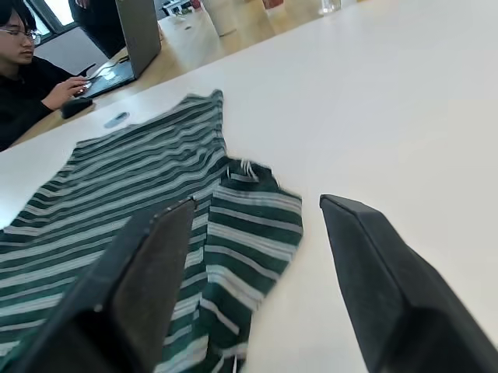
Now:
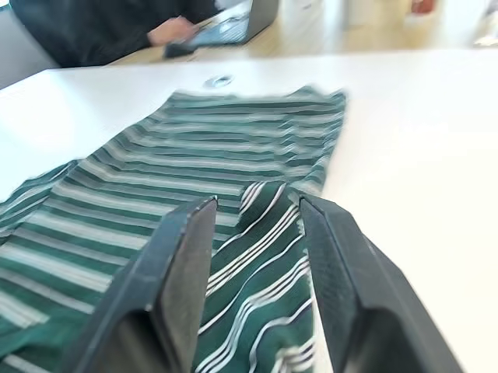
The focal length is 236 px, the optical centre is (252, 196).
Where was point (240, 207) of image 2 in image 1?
moved
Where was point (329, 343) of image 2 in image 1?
on the gripper
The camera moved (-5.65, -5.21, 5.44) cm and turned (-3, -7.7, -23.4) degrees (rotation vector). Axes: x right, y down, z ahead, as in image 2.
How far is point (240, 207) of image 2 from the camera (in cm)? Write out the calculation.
In image 1: it moved, so can't triangulate
Depth ~ 21.1 cm
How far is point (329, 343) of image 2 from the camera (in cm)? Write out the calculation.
In image 1: it moves with the camera, so can't triangulate
Depth ~ 6.7 cm
